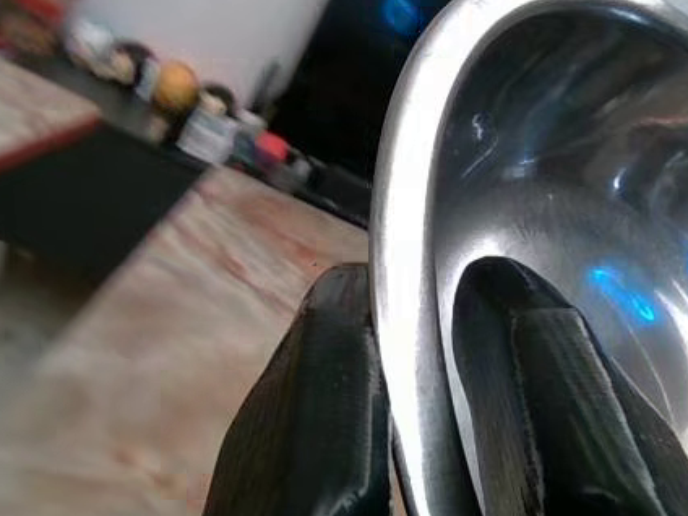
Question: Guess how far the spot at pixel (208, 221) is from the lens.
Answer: Its depth is about 27.1 in.

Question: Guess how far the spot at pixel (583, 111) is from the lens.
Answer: Its depth is about 6.1 in.

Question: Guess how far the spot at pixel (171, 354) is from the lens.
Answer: Its depth is about 17.4 in.

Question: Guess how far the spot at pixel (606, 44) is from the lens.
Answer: Its depth is about 5.6 in.

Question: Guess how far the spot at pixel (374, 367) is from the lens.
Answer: Its depth is about 2.7 in.

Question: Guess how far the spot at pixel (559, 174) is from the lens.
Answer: Its depth is about 6.4 in.

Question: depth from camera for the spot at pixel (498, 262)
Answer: The spot at pixel (498, 262) sits about 3.5 in away.

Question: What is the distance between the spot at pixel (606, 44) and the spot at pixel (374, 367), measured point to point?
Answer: Close to 4.3 in.

